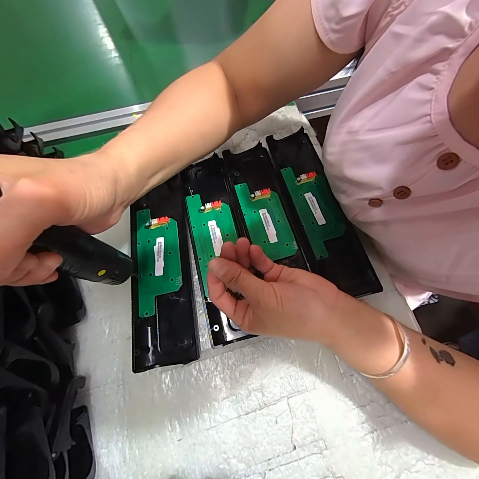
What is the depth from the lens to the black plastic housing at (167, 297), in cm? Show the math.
Opposite edges: (150, 191), (166, 366)
Actual span across the view ≈ 21.7 cm
Span in pixels = √((166 − 150)² + (366 − 191)²) = 176 px
Focal length ≈ 220 px
Depth = focal length × actual span ÷ span in pixels = 220 × 21.7 ÷ 176 = 27.1 cm
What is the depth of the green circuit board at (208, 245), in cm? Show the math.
Opposite edges: (186, 196), (208, 298)
Actual span across the view ≈ 13.3 cm
Span in pixels = √((208 − 186)² + (298 − 196)²) = 104 px
Depth = focal length × actual span ÷ span in pixels = 220 × 13.3 ÷ 104 = 28.1 cm
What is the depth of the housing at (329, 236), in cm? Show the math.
Opposite edges: (280, 139), (356, 297)
Actual span across the view ≈ 23.3 cm
Span in pixels = √((356 − 280)² + (297 − 139)²) = 175 px
Depth = focal length × actual span ÷ span in pixels = 220 × 23.3 ÷ 175 = 29.3 cm
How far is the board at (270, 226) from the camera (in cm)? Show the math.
Opposite edges: (245, 182), (273, 260)
Actual span across the view ≈ 10.9 cm
Span in pixels = √((273 − 245)² + (260 − 182)²) = 83 px
Depth = focal length × actual span ÷ span in pixels = 220 × 10.9 ÷ 83 = 28.9 cm
